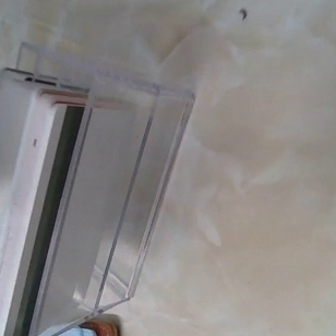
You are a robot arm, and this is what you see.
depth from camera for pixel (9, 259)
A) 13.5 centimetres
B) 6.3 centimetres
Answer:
A
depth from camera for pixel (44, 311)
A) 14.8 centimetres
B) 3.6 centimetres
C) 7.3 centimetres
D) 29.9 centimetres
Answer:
A
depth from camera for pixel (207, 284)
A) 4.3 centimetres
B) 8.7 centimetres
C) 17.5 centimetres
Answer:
C
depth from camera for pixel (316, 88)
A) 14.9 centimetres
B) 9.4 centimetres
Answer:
A
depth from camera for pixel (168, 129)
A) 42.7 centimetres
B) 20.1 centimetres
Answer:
B
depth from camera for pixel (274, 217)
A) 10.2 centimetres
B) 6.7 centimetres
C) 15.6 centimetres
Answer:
C
